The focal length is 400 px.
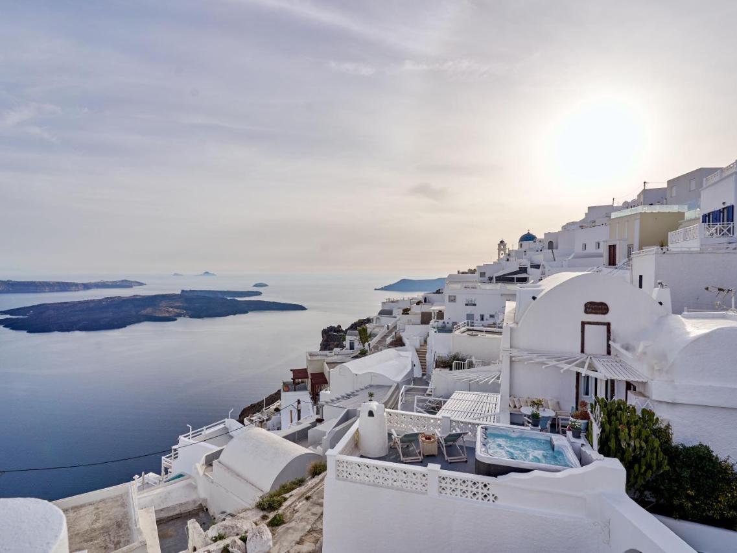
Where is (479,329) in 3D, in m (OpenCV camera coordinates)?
(6.62, 3.22, 24.58)

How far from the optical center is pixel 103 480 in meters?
35.1

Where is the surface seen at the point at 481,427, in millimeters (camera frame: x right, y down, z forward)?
(2273, 3066, 8290)

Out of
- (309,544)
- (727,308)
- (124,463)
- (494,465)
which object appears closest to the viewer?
(494,465)

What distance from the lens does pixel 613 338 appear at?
11.8 meters

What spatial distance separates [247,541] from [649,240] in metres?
26.4

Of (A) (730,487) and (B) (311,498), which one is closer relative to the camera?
(A) (730,487)

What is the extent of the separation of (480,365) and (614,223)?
15446mm

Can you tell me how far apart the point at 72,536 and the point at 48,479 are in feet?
117

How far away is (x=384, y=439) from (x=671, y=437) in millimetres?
5925

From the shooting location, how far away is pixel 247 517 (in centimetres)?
1034

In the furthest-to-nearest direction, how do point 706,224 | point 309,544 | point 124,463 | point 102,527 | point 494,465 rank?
point 124,463 → point 706,224 → point 102,527 → point 309,544 → point 494,465

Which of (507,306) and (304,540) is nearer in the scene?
(304,540)

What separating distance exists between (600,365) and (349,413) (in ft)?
33.6

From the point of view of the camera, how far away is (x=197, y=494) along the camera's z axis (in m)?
16.5

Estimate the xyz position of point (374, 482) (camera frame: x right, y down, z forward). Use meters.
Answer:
(0.10, 3.86, 7.57)

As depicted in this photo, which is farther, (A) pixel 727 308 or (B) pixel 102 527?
(A) pixel 727 308

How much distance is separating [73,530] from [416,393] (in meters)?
13.4

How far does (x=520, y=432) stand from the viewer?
8.34 metres

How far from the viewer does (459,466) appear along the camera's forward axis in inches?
323

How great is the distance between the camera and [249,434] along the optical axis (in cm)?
1648

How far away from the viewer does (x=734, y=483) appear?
25.3 ft

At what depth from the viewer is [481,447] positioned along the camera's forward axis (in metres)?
7.58
